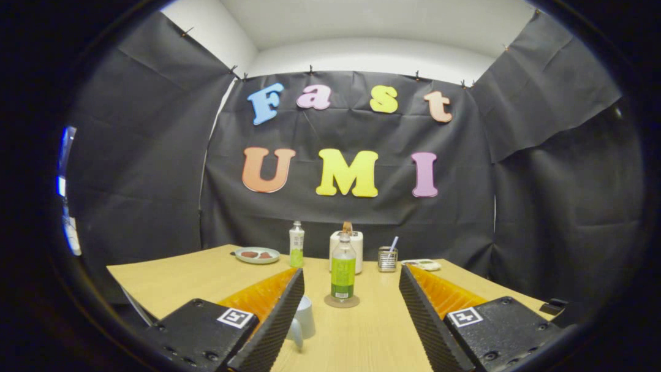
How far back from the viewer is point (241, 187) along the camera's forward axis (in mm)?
1044

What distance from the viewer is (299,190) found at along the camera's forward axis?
102.5cm

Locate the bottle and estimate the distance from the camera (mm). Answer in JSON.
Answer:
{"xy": [343, 268], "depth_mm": 420}

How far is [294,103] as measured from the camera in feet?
3.756

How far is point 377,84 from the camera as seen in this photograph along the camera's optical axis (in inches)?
43.52

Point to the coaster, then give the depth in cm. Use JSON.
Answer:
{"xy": [342, 304], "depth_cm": 39.2}

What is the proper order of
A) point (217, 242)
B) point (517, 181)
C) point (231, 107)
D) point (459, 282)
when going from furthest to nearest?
1. point (231, 107)
2. point (217, 242)
3. point (517, 181)
4. point (459, 282)

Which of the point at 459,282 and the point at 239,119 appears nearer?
the point at 459,282

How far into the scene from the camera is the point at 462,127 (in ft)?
3.057

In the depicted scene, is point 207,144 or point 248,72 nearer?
point 207,144

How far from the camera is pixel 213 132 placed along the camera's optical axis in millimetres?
1119

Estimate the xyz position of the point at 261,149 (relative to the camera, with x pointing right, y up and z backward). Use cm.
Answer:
(-41.3, 24.7, -110.0)

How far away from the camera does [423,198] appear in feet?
3.069

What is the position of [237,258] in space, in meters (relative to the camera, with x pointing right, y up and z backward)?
(-0.401, -0.346, -0.713)

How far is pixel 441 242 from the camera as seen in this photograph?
86.1cm

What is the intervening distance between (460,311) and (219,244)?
4.028 feet

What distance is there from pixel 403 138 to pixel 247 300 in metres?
1.098

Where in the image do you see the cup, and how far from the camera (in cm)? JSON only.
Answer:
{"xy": [303, 319], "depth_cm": 24.7}

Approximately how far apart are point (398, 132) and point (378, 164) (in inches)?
10.16

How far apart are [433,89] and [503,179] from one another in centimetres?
81.7
